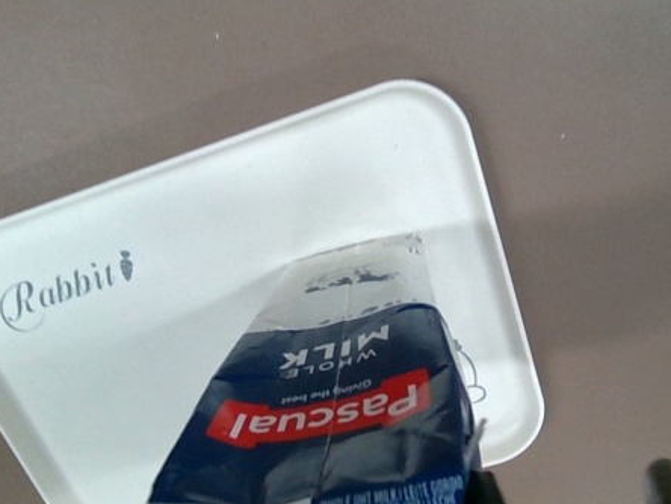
Find the milk and give the pixel. [325, 476]
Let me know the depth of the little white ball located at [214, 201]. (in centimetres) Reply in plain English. I can't spot any little white ball.
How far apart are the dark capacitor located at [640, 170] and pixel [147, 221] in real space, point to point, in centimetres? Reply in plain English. The camera can't see the dark capacitor from here.
Point to the tray. [114, 339]
What's farther from the viewpoint: pixel [408, 264] or pixel [68, 120]? Reply in plain English. Farther: pixel [68, 120]
